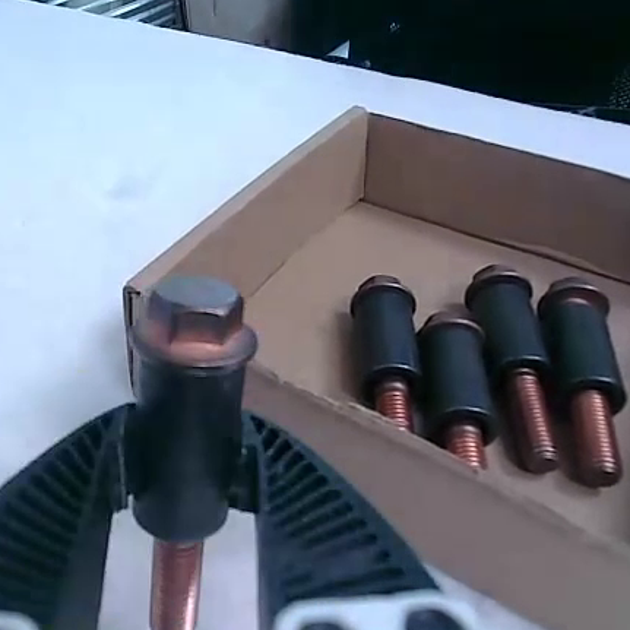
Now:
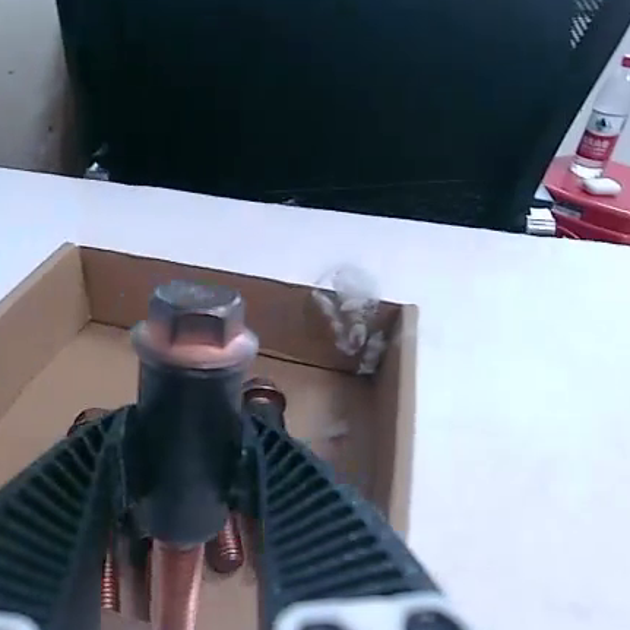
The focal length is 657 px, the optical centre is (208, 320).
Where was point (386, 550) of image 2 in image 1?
on the gripper
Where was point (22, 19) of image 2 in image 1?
out of view
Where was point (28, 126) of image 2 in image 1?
[257, 32]
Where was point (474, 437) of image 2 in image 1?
out of view
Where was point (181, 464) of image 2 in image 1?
on the gripper
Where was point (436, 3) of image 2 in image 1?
out of view
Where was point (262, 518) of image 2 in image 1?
on the gripper
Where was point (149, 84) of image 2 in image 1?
out of view
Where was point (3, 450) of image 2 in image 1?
[274, 308]
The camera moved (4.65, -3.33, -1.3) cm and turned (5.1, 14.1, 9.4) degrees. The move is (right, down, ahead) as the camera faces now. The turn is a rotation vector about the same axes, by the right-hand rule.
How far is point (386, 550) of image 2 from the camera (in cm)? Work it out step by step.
Same point in image 1: it moves with the camera, so can't triangulate
Depth by eye ≈ 9.1 cm
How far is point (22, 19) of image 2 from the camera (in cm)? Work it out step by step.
Same point in image 1: out of view, so can't triangulate
Depth by eye ≈ 107.9 cm
